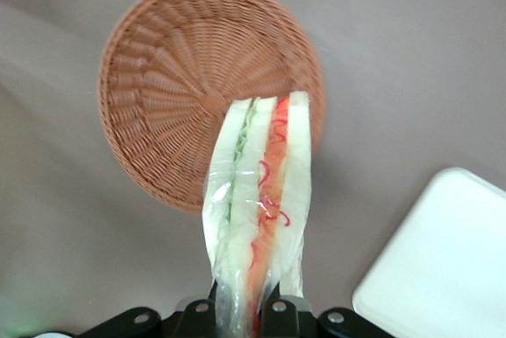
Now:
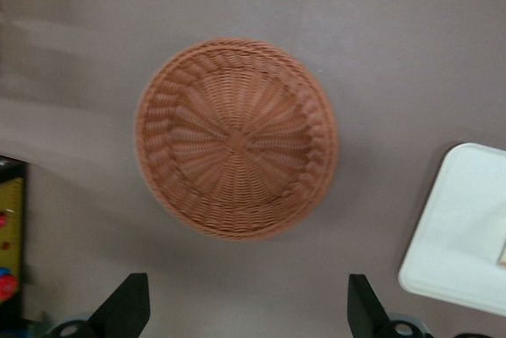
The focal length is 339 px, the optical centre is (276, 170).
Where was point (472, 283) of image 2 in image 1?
[428, 323]
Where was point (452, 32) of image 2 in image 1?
[475, 43]
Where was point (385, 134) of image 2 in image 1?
[376, 136]
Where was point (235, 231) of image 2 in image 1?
[186, 201]
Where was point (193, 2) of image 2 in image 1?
out of view
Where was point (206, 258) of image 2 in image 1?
[149, 225]
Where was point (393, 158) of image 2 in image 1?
[378, 166]
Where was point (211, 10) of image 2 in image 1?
out of view
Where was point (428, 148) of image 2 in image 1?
[418, 165]
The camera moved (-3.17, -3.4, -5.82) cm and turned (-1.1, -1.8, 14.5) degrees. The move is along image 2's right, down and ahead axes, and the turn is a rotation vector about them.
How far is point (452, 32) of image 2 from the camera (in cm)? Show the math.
Match in image 1: (475, 43)
Lens distortion: small
With the camera's turn undone = (475, 43) rotated by (1.1, 1.8, -14.5) degrees = (451, -15)
Parallax in y = -15 - 32 = -47 px
Pixels from centre = -15 - 170 = -185 px
Depth = (focal length * move down - pixels from centre * move ahead) / parallax = (339 * (-3.4) - (-185) * (-5.82)) / (-47) = (-1152.6 - 1076.7) / (-47) = -2229.3 / (-47) = 47.4 cm
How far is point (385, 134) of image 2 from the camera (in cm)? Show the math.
Match in image 1: (376, 136)
Lens distortion: small
With the camera's turn undone = (376, 136) rotated by (1.1, 1.8, -14.5) degrees = (375, 104)
Parallax in y = 104 - 134 = -30 px
Pixels from centre = 104 - 170 = -66 px
Depth = (focal length * move down - pixels from centre * move ahead) / parallax = (339 * (-3.4) - (-66) * (-5.82)) / (-30) = (-1152.6 - 384.12) / (-30) = -1536.72 / (-30) = 51.2 cm
